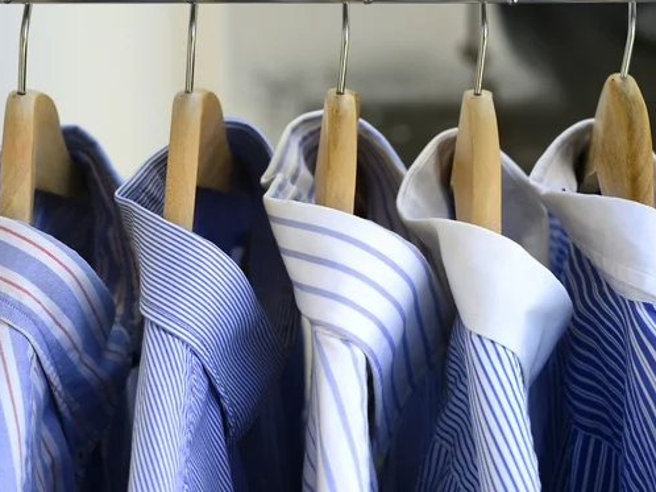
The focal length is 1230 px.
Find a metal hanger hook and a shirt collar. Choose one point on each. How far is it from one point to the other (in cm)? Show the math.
Metal hanger hook: at (481, 49), depth ≈ 87.7 cm
Shirt collar: at (360, 265), depth ≈ 82.9 cm
Offset across the image ≈ 17.6 cm
Depth offset = 87.7 − 82.9 = 4.8 cm
Straight-line distance = √(offset across the image² + depth offset²) = √(17.6² + 4.8²) = 18.2 cm
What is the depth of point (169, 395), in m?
0.82
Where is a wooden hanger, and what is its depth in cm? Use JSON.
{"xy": [477, 153], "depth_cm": 84.7}
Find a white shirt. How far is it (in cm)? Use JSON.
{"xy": [485, 327], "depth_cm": 81.2}
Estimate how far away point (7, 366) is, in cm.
84.1
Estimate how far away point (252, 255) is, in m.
1.04
